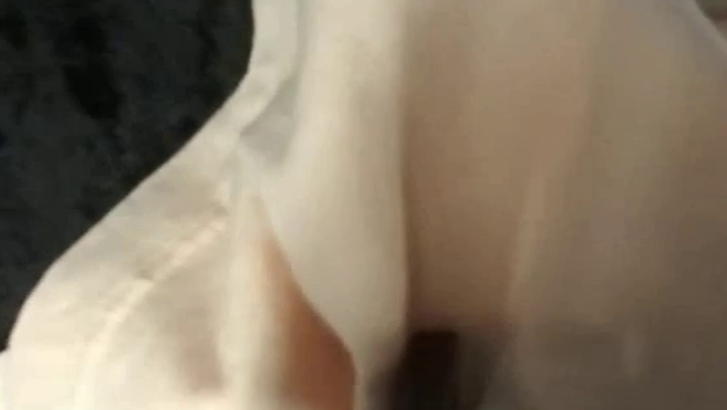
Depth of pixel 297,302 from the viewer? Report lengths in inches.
6.0 inches
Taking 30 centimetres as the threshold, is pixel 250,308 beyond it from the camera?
no
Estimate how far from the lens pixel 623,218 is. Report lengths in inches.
5.4 inches
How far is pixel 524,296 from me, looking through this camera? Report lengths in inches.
5.6 inches
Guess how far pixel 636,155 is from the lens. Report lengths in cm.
13.6 centimetres
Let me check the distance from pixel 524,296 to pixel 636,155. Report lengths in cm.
2.8 centimetres
